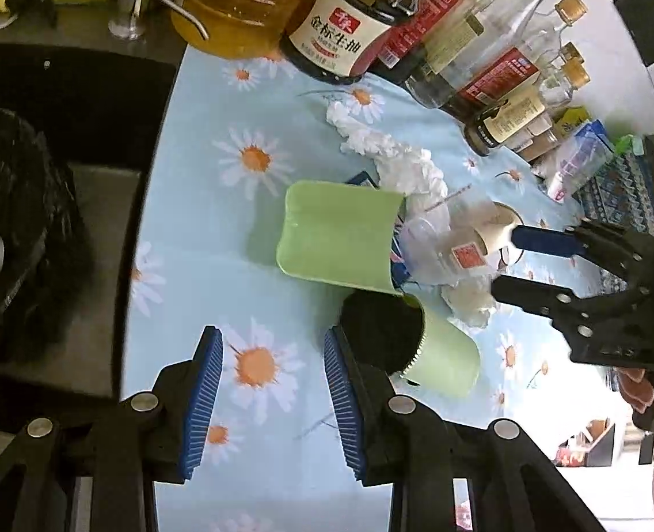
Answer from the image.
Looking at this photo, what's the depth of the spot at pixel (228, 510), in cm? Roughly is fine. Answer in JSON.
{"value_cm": 19}
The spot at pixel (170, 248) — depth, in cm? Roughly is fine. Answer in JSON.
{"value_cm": 21}
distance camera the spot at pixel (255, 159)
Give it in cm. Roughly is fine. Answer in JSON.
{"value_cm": 26}
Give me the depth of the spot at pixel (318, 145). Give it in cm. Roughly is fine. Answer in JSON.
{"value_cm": 30}
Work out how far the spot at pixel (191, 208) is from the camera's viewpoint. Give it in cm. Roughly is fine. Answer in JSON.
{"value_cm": 23}
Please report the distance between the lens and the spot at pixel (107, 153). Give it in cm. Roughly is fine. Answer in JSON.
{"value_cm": 34}
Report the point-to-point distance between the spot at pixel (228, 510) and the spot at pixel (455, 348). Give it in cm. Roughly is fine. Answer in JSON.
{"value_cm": 19}
